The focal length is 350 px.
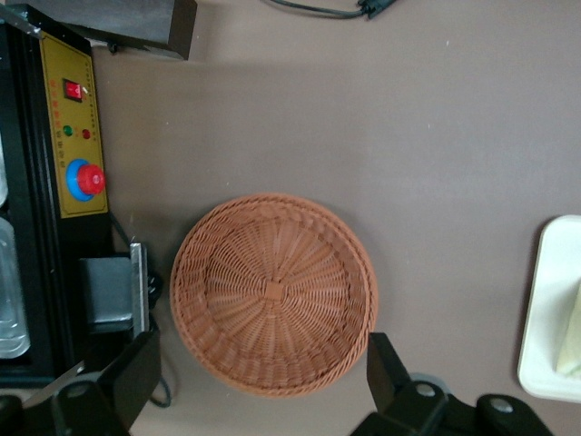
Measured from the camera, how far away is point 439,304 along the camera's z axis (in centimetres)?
51.9

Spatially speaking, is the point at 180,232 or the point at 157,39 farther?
the point at 180,232

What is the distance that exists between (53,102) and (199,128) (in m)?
0.182

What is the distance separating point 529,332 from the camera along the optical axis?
0.506 m

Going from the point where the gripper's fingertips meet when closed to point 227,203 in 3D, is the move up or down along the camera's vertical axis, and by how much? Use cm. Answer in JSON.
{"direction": "up", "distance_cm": 7.8}

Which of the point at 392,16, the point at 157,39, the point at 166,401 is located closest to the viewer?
the point at 157,39

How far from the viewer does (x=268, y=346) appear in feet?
1.780

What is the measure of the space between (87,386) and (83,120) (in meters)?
0.487

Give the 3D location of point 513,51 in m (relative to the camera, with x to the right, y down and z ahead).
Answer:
(0.294, -0.229, 0.467)

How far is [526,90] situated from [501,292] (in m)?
0.281

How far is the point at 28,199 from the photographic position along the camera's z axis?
0.422 meters

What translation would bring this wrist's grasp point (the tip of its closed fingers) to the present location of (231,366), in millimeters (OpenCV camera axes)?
(-80, 162, 361)

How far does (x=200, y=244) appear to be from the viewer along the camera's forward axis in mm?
503

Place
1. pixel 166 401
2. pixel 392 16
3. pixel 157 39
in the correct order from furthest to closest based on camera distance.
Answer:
1. pixel 166 401
2. pixel 392 16
3. pixel 157 39

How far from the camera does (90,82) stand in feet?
1.656

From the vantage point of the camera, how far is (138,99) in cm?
52.9

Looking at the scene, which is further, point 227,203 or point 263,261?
point 263,261

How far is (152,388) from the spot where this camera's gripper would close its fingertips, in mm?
52

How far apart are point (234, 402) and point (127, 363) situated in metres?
0.519

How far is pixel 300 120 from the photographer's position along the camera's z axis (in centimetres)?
50.8

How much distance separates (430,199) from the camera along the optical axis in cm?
50.2

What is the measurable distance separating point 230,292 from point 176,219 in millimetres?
140

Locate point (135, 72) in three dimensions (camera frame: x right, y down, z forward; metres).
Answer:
(-0.236, -0.226, 0.524)

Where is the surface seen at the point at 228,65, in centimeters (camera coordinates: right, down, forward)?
(-9.4, -22.8, 50.9)

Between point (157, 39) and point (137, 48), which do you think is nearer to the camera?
point (157, 39)

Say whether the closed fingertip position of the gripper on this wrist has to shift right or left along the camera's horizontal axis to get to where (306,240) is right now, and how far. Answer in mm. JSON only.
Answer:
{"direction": "right", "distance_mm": 32}

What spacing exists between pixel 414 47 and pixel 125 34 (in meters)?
0.382
